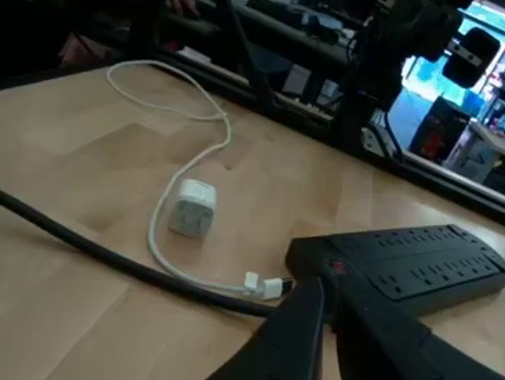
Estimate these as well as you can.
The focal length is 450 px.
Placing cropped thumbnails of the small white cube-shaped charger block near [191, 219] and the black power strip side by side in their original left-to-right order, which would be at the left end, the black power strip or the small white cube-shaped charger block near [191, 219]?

the small white cube-shaped charger block

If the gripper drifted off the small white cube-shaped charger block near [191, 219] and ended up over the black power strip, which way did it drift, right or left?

right

